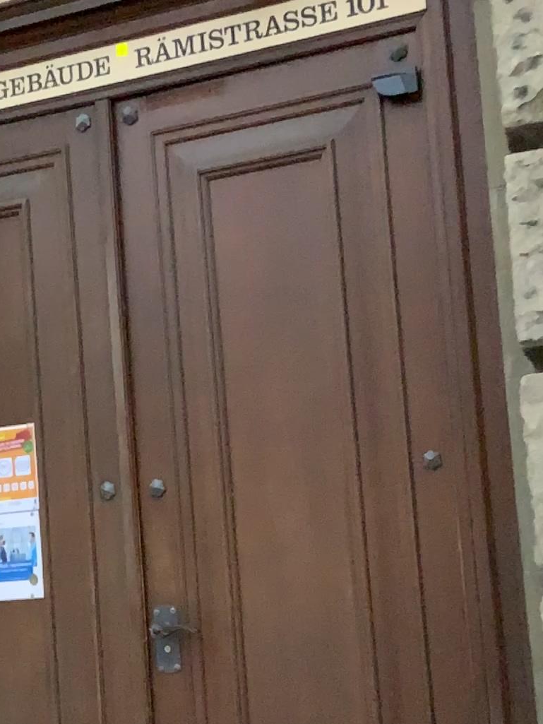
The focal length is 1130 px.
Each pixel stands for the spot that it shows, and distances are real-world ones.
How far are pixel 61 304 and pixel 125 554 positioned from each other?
890 mm

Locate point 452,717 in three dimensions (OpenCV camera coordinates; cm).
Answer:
(54, 106, 326)

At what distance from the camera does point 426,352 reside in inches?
135

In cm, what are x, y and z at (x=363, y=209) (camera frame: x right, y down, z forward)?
(29, -47, 356)

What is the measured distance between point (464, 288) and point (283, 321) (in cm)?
59

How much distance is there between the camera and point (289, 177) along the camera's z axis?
367 cm

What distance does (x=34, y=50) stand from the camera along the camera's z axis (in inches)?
159

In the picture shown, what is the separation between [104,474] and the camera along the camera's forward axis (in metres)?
3.79

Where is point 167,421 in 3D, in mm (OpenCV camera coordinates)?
(-344, 197, 3734)

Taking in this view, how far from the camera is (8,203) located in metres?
4.06

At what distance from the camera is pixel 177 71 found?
3.86 m

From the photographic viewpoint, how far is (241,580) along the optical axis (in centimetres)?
357

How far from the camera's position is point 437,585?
333 centimetres

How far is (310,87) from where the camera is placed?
3680 mm
